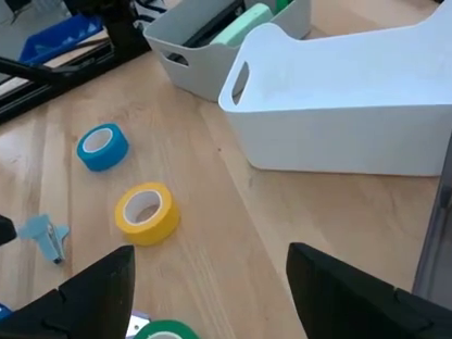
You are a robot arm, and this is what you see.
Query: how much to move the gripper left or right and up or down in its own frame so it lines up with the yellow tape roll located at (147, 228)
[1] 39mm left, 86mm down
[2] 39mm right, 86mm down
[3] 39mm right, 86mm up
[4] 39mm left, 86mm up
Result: [1]
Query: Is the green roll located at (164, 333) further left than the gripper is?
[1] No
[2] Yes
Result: [2]
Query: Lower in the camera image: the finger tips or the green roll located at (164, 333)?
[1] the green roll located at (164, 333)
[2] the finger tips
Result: [1]
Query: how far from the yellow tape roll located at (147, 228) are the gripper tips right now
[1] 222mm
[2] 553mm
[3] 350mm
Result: [1]
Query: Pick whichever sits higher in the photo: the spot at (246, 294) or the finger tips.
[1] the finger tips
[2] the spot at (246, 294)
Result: [1]
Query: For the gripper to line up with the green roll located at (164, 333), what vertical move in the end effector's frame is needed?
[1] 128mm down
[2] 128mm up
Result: [1]
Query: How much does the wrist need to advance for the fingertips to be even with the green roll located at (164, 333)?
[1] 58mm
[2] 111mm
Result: [2]
